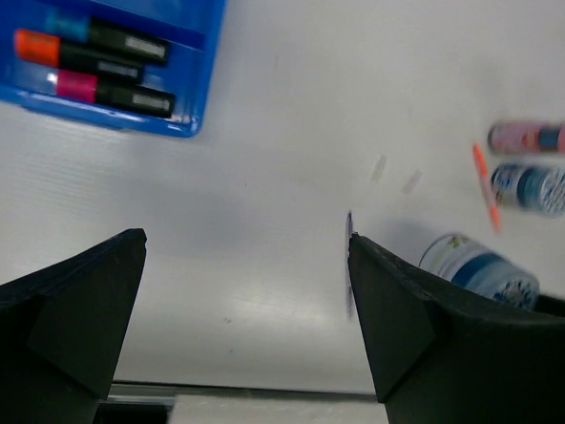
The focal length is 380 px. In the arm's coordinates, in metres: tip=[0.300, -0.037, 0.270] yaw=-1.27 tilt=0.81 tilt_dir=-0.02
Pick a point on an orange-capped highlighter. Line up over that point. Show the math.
Orange-capped highlighter: pixel (37, 47)
Where the gripper would land: (177, 183)
Error right in the image ≈ -0.118 m
Error up in the image ≈ 0.122 m
Image right, in the arm's axes = (cos(yaw), sin(yaw)) = (cos(-1.27), sin(-1.27)) = (0.296, -0.955)
Image up, in the arm's axes = (-sin(yaw), cos(yaw)) = (0.955, 0.296)
Move = error right × image right + error up × image up = -0.118 × (0.296, -0.955) + 0.122 × (0.955, 0.296) = (0.082, 0.149) m
Target = tip + move = (0.300, -0.037) + (0.082, 0.149) = (0.382, 0.112) m
Distance to move = √(0.082² + 0.149²) = 0.170 m
Already lined up (within 0.02 m)? 0.170 ≥ 0.02, so no
